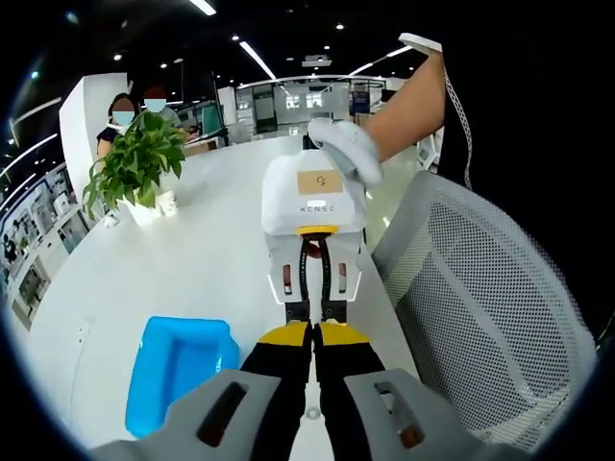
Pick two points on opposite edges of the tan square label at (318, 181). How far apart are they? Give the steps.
True size ≈ 2.4 cm
Endpoints: (298, 183), (341, 180)
Apparent size = √((341 − 298)² + (183 − 180)²) = 43 px
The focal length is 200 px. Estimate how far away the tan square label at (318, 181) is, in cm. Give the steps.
Depth = focal length × true size ÷ apparent size = 200 × 2.4 ÷ 43 = 11.2 cm
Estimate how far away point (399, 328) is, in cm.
21.3
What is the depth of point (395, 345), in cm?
19.6
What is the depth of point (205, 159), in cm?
115.4
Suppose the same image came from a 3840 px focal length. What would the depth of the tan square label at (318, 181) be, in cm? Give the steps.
Depth = focal length × true size ÷ apparent size = 3840 × 2.4 ÷ 43 = 214.3 cm
